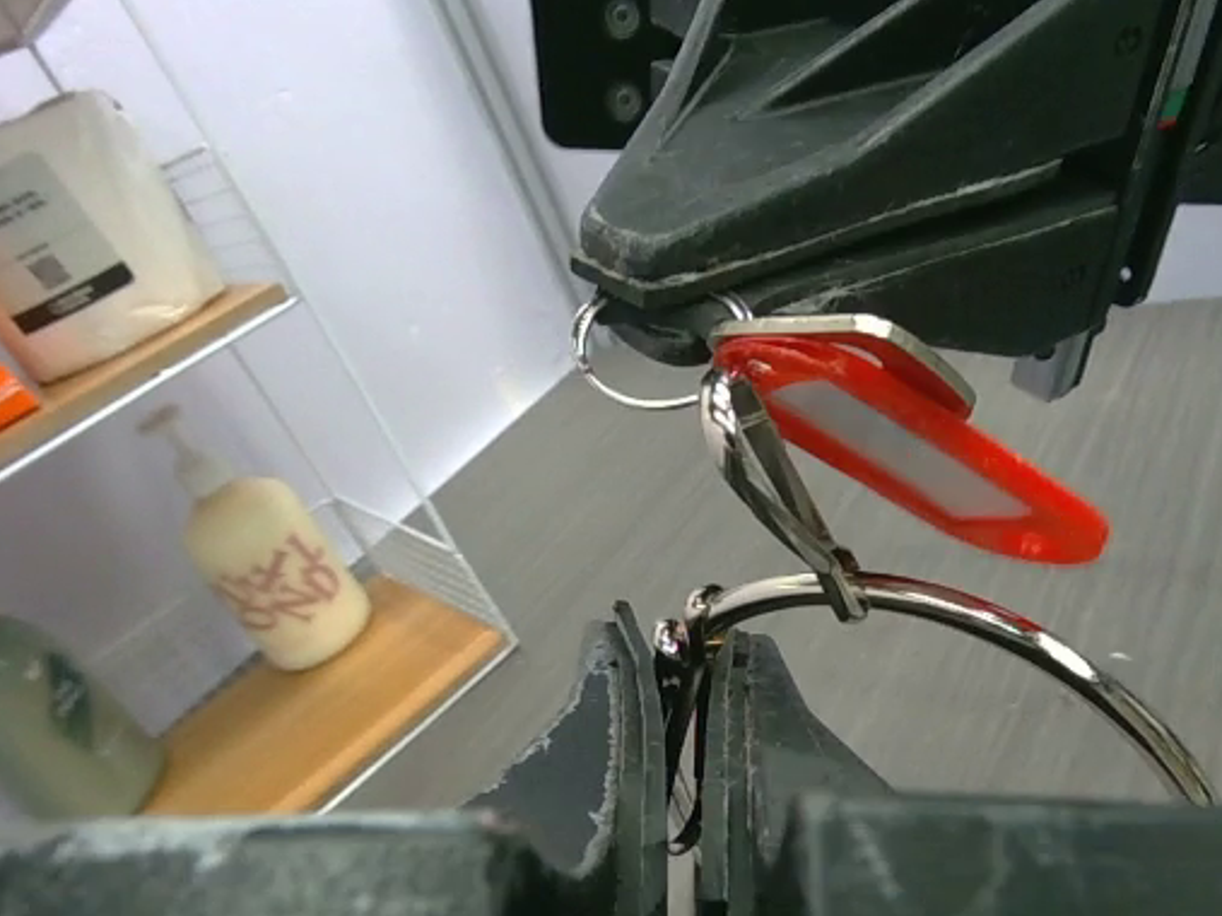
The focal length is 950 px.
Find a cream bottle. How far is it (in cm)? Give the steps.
Location: (256, 541)
Edge pixels: (159, 410), (335, 654)
Size in pixels = sqrt((335 - 159)^2 + (654 - 410)^2) = 301 px
Real size: about 18.8 cm
Depth = focal length * real size / size in pixels = 950 * 18.8 / 301 = 59.3 cm
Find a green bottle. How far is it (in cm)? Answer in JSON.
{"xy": [42, 729], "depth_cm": 52.5}
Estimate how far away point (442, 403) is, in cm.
87.3
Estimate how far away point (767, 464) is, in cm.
9.4
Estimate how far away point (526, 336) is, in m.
0.948
